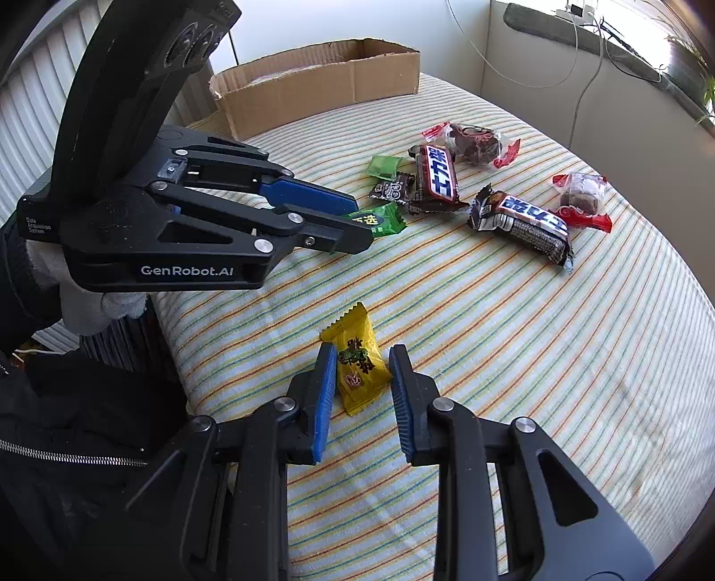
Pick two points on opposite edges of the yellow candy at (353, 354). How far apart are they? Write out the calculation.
Physical span ≈ 4.2 cm
Edges: (339, 317), (372, 402)
Span in pixels = √((372 − 339)² + (402 − 317)²) = 91 px
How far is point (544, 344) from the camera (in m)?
0.125
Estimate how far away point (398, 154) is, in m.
0.218
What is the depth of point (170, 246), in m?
0.070
